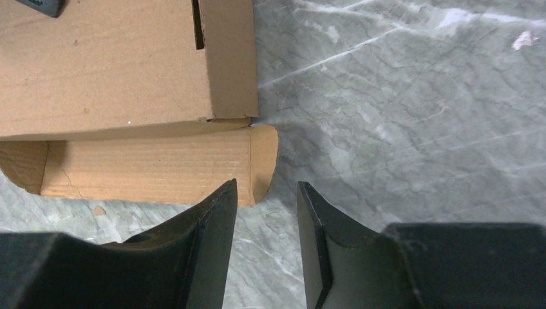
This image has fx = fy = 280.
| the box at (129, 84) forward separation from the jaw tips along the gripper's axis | 3 centimetres |
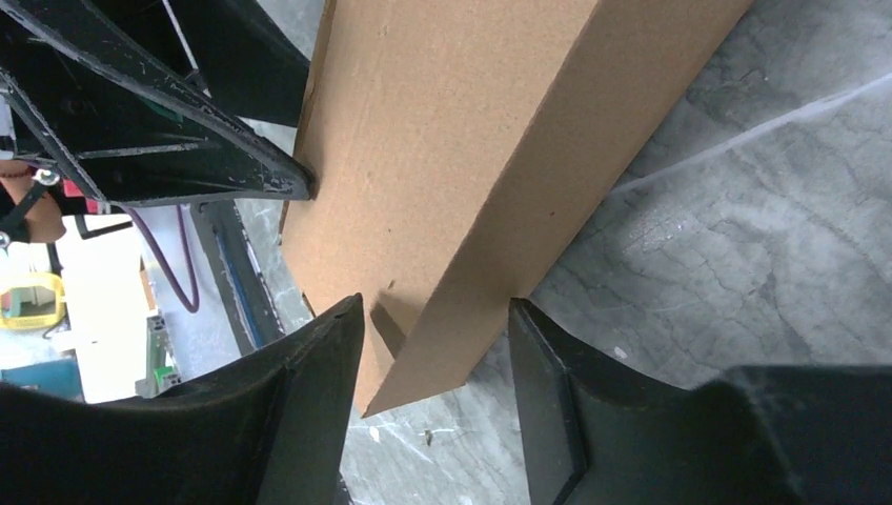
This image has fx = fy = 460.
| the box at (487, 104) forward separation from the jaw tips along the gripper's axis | 1 centimetre |
